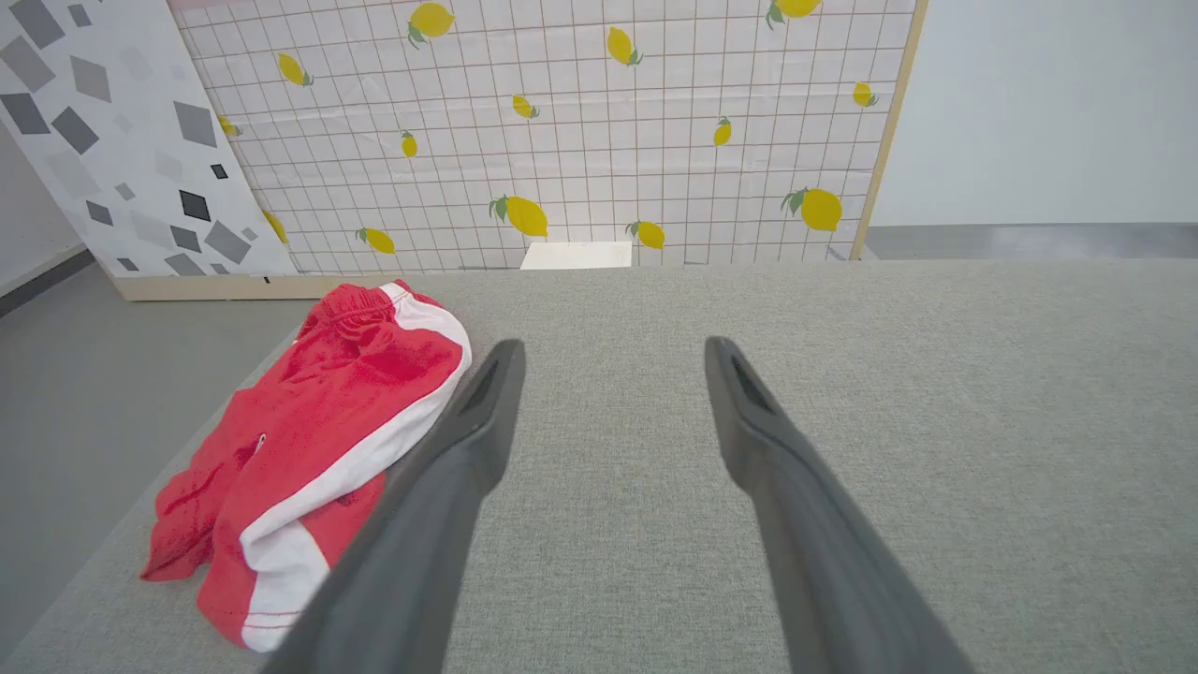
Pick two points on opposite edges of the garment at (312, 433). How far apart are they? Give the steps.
Real size ≈ 20.9 cm
Opposite edges: (197, 598), (412, 293)
Size in pixels = √((412 - 197)² + (598 - 293)²) = 373 px
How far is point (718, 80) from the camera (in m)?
0.762
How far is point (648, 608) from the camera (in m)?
0.194
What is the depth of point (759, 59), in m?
0.739
